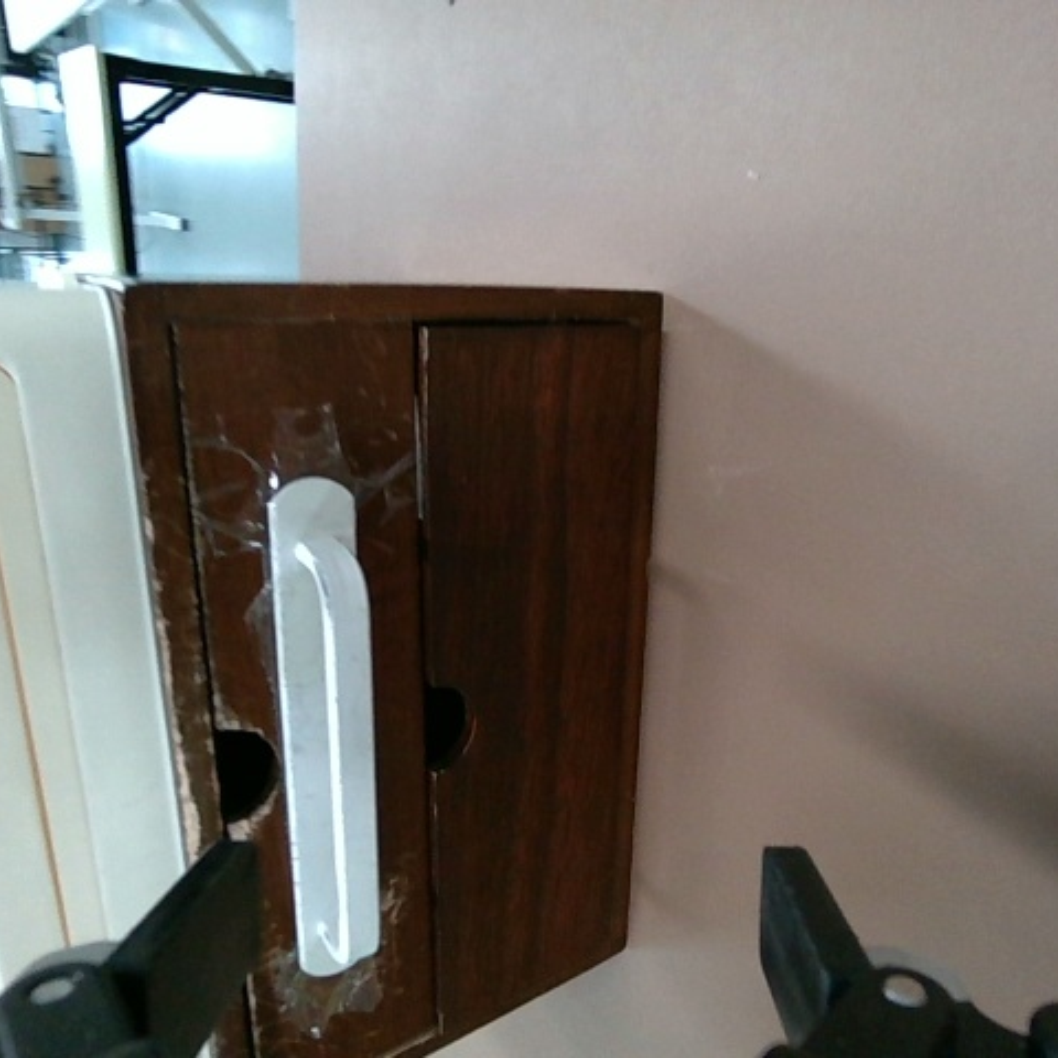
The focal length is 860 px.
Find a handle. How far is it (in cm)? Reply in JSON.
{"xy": [318, 578], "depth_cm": 28.9}
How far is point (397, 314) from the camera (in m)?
0.305
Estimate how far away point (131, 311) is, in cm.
25.6
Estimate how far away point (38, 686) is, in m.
0.279
